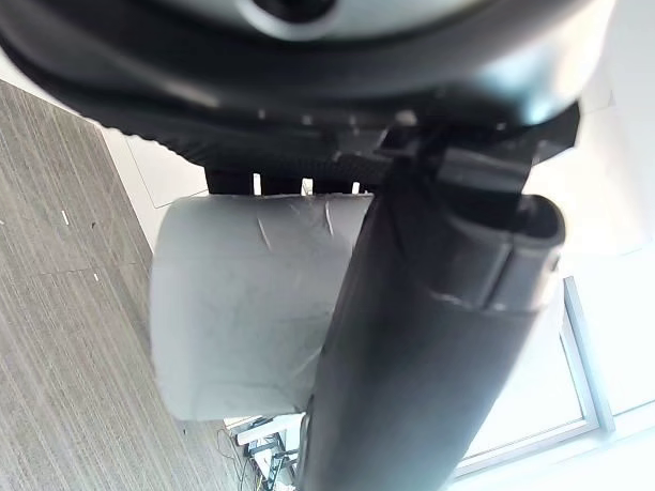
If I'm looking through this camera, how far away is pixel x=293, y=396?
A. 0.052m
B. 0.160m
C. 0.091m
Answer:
C. 0.091m
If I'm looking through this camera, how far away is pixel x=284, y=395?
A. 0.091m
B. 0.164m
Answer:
A. 0.091m
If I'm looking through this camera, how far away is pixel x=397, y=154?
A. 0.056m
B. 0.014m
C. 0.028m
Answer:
A. 0.056m
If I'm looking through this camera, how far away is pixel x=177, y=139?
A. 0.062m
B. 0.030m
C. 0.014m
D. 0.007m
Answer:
A. 0.062m
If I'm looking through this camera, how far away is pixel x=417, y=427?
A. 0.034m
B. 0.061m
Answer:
B. 0.061m
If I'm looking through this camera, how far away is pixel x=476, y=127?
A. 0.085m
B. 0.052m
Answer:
B. 0.052m
